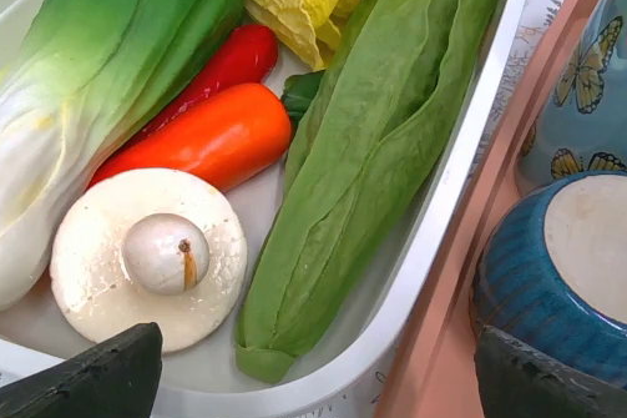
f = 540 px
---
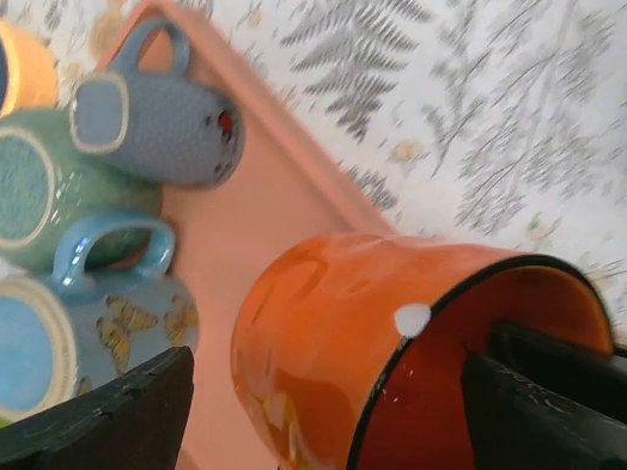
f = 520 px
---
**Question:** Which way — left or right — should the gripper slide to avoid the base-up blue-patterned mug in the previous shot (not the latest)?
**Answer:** left

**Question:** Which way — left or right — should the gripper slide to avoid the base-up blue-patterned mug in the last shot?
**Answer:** right

